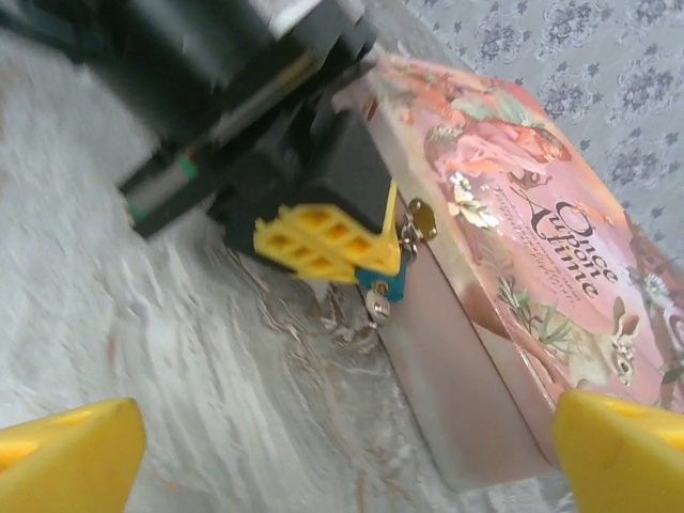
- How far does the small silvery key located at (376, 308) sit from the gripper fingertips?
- I'd put it at 9.3 centimetres.
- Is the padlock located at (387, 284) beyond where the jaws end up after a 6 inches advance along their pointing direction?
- no
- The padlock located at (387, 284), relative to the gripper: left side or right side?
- right
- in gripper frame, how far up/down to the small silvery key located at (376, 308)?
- Shift 2.7 centimetres down.
